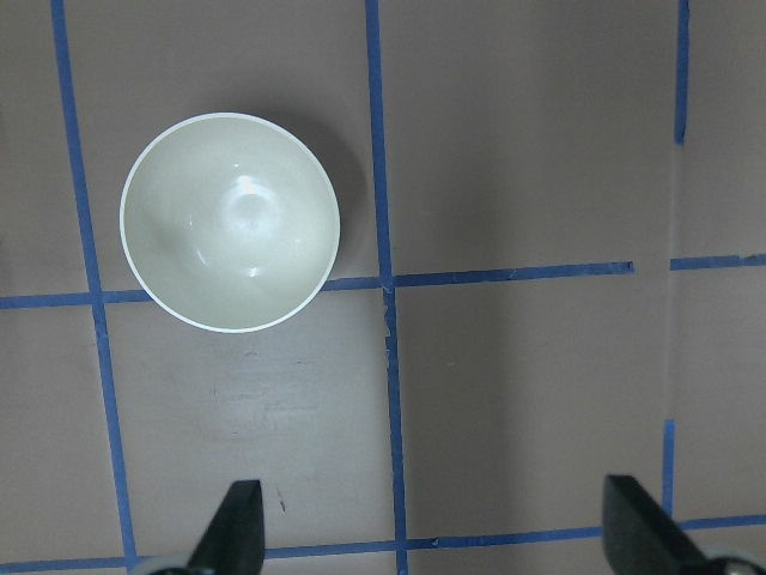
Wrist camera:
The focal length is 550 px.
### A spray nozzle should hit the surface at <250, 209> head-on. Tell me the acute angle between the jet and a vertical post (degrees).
About 7°

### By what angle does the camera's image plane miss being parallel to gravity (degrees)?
About 81°

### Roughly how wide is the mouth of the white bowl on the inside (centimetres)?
About 14 centimeters

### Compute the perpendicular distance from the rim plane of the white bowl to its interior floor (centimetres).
About 7 centimeters

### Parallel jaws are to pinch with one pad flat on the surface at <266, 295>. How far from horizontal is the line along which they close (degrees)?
About 25°

